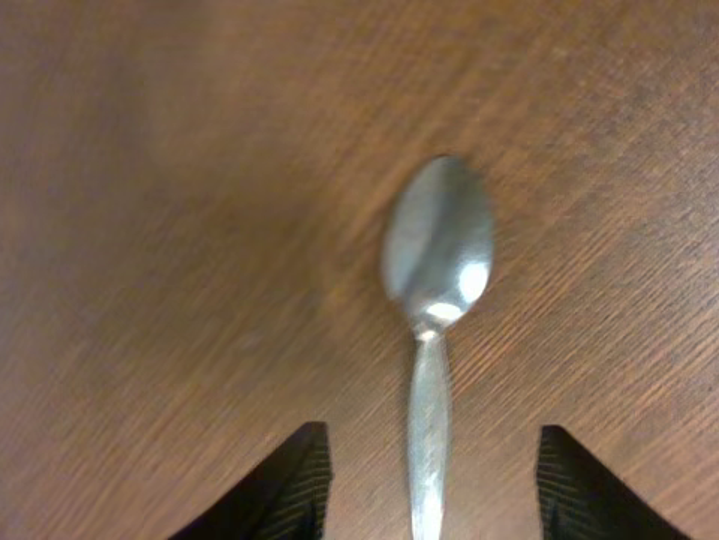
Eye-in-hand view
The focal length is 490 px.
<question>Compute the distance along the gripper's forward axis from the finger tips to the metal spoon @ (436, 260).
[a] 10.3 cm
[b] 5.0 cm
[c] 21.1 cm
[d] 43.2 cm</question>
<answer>[b]</answer>
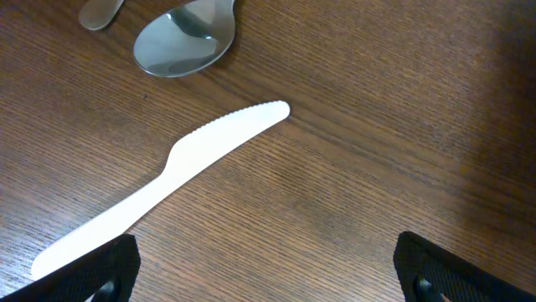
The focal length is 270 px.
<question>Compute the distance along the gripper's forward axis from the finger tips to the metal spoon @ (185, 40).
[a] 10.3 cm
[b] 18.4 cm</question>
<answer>[a]</answer>
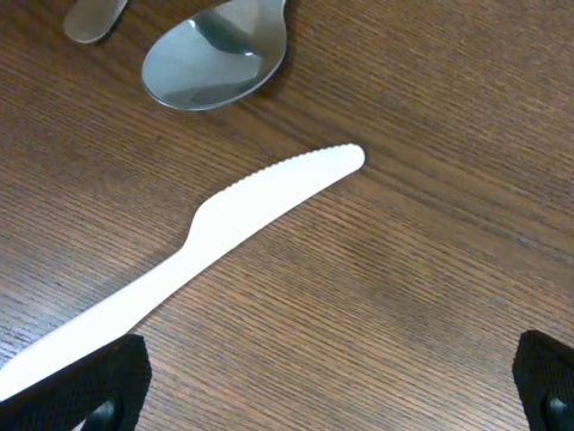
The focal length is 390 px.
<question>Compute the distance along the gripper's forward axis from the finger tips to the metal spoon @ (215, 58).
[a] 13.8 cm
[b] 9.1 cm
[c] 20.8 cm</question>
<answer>[b]</answer>
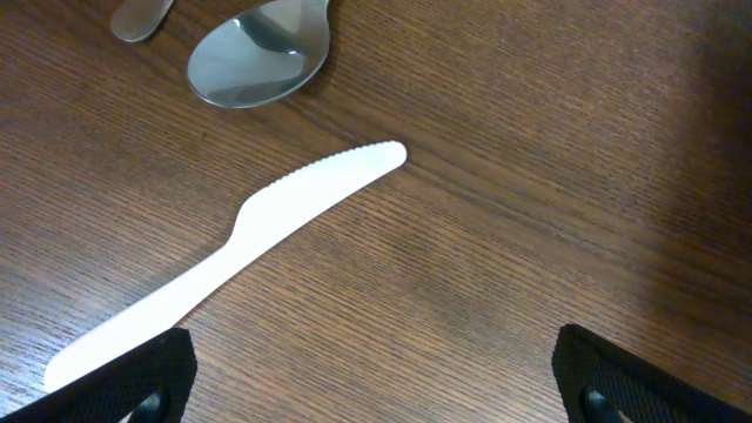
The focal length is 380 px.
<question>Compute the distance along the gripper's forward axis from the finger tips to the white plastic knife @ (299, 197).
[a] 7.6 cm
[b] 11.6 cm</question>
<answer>[a]</answer>
